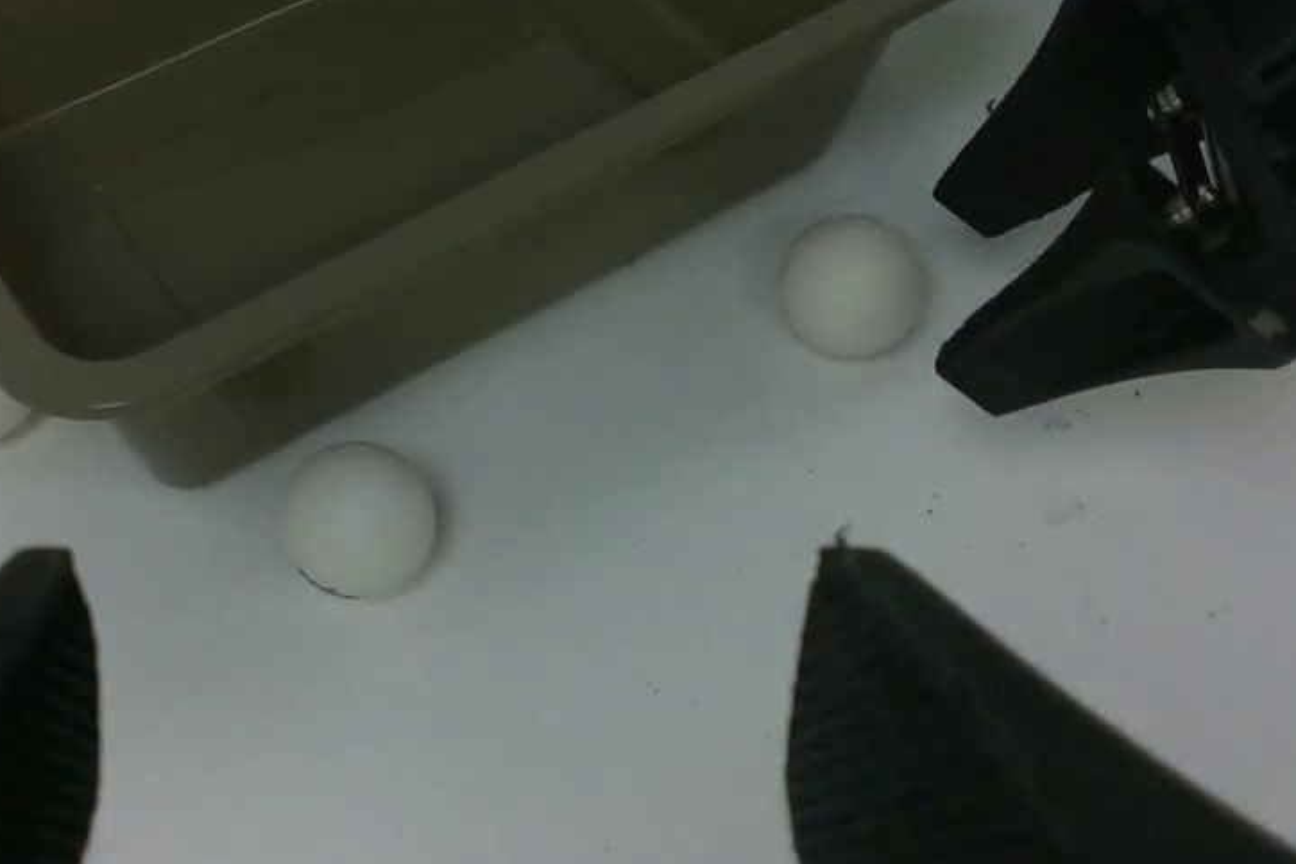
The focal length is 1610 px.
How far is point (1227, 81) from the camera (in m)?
0.34
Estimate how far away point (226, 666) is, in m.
0.42
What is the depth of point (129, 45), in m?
0.56
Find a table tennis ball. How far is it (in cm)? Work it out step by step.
Pixel: (358, 512)
Edges: (342, 597), (380, 446)
Size in the image = √((380 − 342)² + (597 − 446)²) = 156 px
True size ≈ 4.0 cm
Distance from the camera = focal length × true size / size in the image = 1610 × 4.0 / 156 = 41.3 cm
